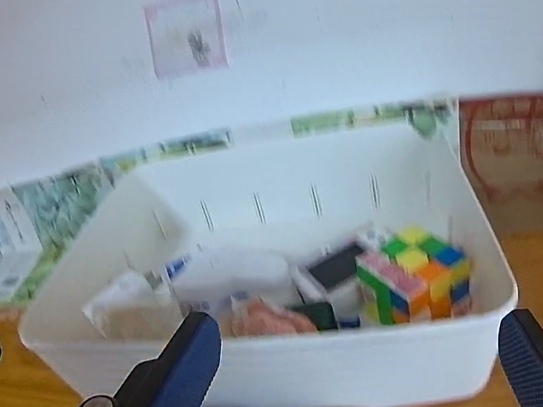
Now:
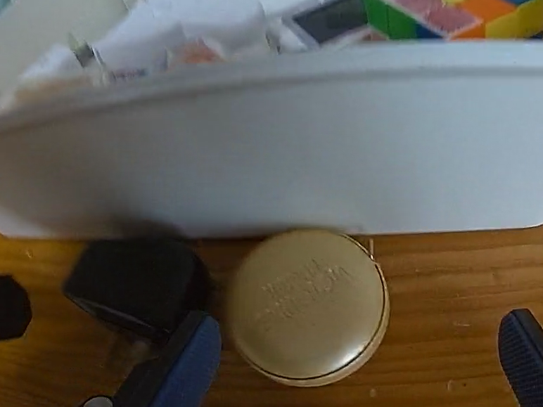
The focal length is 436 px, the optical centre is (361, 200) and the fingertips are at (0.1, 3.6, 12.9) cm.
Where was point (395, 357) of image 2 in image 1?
out of view
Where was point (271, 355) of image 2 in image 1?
out of view
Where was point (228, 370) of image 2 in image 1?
out of view
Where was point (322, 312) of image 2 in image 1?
out of view
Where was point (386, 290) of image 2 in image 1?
out of view
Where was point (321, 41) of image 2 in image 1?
[327, 287]
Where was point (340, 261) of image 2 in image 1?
out of view
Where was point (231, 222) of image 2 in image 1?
out of view
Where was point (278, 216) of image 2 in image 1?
[314, 404]
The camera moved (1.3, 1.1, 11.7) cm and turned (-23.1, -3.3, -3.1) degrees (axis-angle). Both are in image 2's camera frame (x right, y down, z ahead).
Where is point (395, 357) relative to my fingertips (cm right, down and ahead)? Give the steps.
Match in image 1: out of view, so can't triangulate
Depth ≈ 13.4 cm
Right of the camera ≈ 1.1 cm
Down from the camera ≈ 5.1 cm
From the fingertips = (right, down, depth) − fingertips = (1.1, 5.1, 13.4) − (0.1, 3.6, 12.9) = (1.0, 1.5, 0.5) cm
Between the fingers? maybe
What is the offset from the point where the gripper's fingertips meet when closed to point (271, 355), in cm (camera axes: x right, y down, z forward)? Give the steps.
Match in image 1: out of view, so can't triangulate
Depth ≈ 12.4 cm
Right of the camera ≈ -2.7 cm
Down from the camera ≈ 4.7 cm
From the fingertips = (right, down, depth) − fingertips = (-2.7, 4.7, 12.4) − (0.1, 3.6, 12.9) = (-2.8, 1.1, -0.5) cm
Between the fingers? maybe
